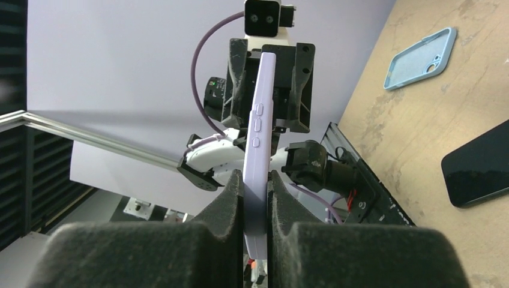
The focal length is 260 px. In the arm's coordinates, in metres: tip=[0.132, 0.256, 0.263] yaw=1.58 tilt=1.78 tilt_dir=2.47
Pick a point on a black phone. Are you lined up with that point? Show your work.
Black phone: pixel (476, 164)
Spot straight below the gripper: right of the image
Error right in the image ≈ 0.049 m, after correcting for the viewing angle (in raw pixels, the point is left of the landing spot)
Error up in the image ≈ 0.132 m
Image right, in the arm's axes = (cos(yaw), sin(yaw)) = (cos(1.58), sin(1.58)) = (-0.009, 1.000)
Image up, in the arm's axes = (-sin(yaw), cos(yaw)) = (-1.000, -0.009)
Move = error right × image right + error up × image up = 0.049 × (-0.009, 1.000) + 0.132 × (-1.000, -0.009) = (-0.132, 0.048) m
Goal = tip + move = (0.132, 0.256) + (-0.132, 0.048) = (0.000, 0.304) m
Distance to move = √((-0.132)² + 0.048²) = 0.140 m
Lined up (within 0.02 m)? 0.140 ≥ 0.02, so no
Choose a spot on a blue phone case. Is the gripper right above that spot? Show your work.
Blue phone case: pixel (419, 62)
Spot straight below the gripper: right of the image
Error right in the image ≈ 0.188 m, after correcting for the viewing angle (in raw pixels, the point is left of the landing spot)
Error up in the image ≈ 0.327 m
Image right, in the arm's axes = (cos(yaw), sin(yaw)) = (cos(1.58), sin(1.58)) = (-0.009, 1.000)
Image up, in the arm's axes = (-sin(yaw), cos(yaw)) = (-1.000, -0.009)
Move = error right × image right + error up × image up = 0.188 × (-0.009, 1.000) + 0.327 × (-1.000, -0.009) = (-0.329, 0.185) m
Goal = tip + move = (0.132, 0.256) + (-0.329, 0.185) = (-0.197, 0.441) m
Distance to move = √((-0.329)² + 0.185²) = 0.377 m
Lined up (within 0.02 m)? 0.377 ≥ 0.02, so no
